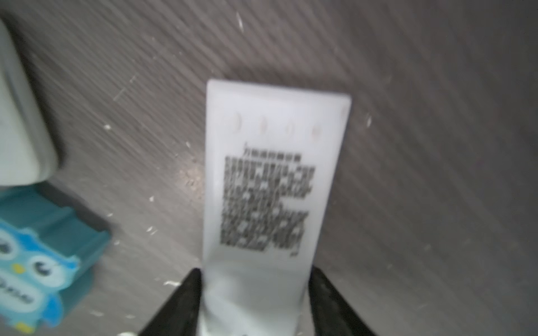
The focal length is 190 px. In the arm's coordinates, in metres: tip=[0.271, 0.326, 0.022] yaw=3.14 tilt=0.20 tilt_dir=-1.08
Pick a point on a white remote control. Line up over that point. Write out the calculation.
White remote control: at (258, 193)
Spot straight below the gripper: (254, 277)
Offset right in the picture ≈ 0.003 m
Offset up in the picture ≈ 0.048 m
Picture right, in the arm's axes = (cos(yaw), sin(yaw)) = (cos(3.14), sin(3.14)) = (-1.000, 0.002)
Picture up, in the arm's axes = (-sin(yaw), cos(yaw)) = (-0.002, -1.000)
Move = offset right × picture right + offset up × picture up = 0.003 × (-1.000, 0.002) + 0.048 × (-0.002, -1.000) = (-0.003, -0.048) m
Goal = tip + move = (0.271, 0.326) + (-0.003, -0.048) = (0.268, 0.278) m
Length of the move = √((-0.003)² + (-0.048)²) = 0.048 m
Already lined up (within 0.02 m)? 0.048 ≥ 0.02, so no
